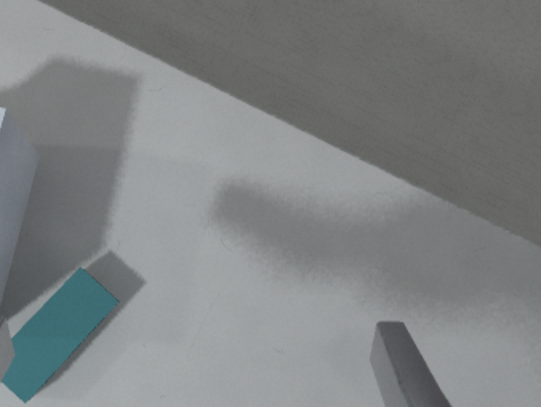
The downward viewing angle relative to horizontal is 72 deg.
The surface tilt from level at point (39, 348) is 0 deg.
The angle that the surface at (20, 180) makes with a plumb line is 0 deg.
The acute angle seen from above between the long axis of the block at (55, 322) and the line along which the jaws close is 50 deg.
